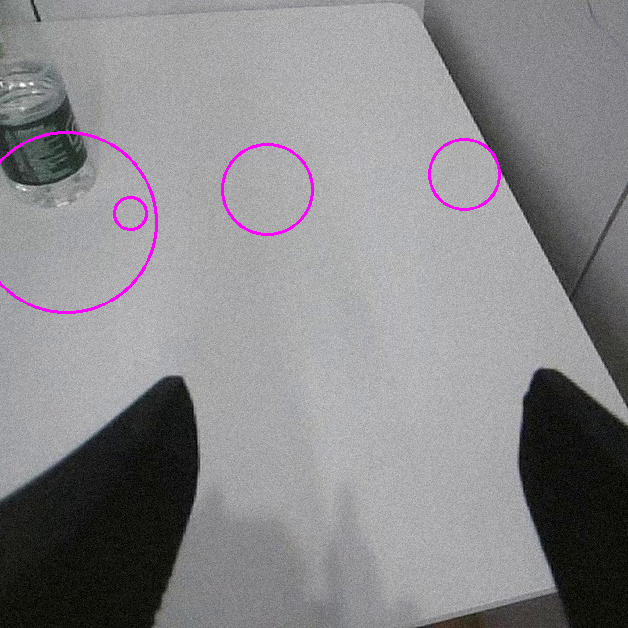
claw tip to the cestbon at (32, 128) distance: 0.38 m
